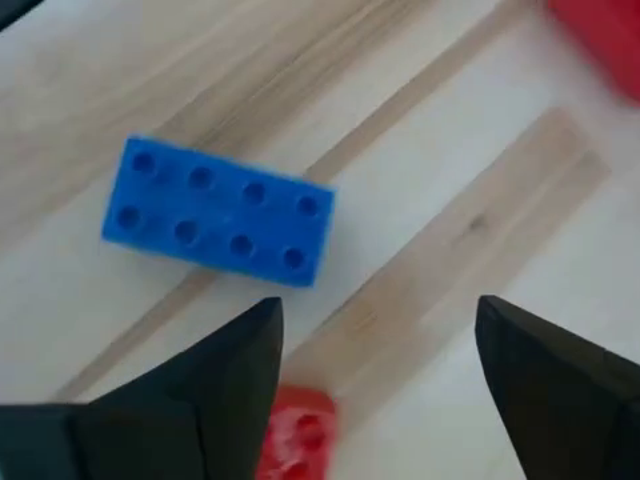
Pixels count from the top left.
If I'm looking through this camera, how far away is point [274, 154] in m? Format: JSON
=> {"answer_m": 0.151}
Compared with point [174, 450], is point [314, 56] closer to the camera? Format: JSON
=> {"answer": false}
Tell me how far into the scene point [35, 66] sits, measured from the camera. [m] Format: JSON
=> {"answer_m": 0.142}
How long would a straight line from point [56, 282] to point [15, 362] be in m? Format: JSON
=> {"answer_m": 0.028}
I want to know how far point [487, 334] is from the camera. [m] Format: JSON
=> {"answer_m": 0.096}
